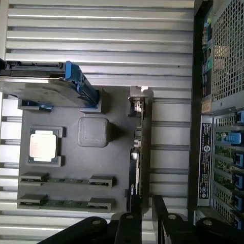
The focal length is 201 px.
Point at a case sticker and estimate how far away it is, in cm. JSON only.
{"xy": [205, 163], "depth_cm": 31.5}
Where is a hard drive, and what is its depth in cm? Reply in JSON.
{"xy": [39, 86], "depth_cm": 20.6}
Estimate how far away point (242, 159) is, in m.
0.188
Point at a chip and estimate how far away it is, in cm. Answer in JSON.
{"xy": [45, 144], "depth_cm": 31.7}
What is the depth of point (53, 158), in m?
0.319
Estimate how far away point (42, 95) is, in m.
0.245
